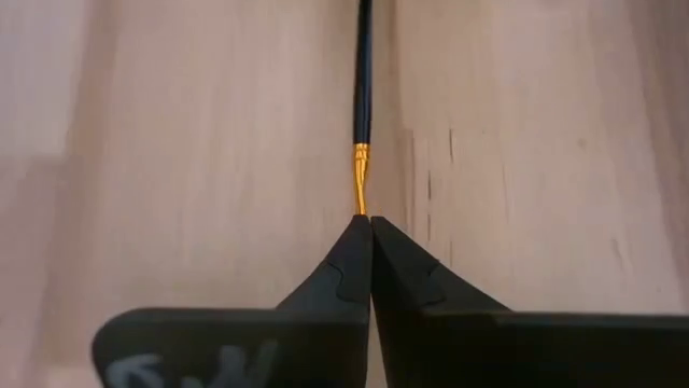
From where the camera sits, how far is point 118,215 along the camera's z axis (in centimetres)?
13.9

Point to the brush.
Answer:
(363,65)

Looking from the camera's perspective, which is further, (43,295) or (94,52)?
(94,52)

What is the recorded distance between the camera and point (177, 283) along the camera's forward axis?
0.134m

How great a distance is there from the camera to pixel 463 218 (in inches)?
5.69

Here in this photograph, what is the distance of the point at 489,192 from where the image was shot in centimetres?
14.8

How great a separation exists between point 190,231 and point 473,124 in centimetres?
12.8

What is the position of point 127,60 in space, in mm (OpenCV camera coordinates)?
(-95, -60, 154)

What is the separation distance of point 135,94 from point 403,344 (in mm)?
150

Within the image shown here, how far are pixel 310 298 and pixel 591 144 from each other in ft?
0.510

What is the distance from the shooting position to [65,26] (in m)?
0.156

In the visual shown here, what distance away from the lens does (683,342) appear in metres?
0.033

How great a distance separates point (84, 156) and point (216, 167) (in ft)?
0.181

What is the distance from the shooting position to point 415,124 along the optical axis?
0.153 meters

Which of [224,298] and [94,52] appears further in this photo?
[94,52]

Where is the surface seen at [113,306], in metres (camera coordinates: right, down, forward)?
(-0.087, 0.042, 0.131)

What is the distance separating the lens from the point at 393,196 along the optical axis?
0.145 metres
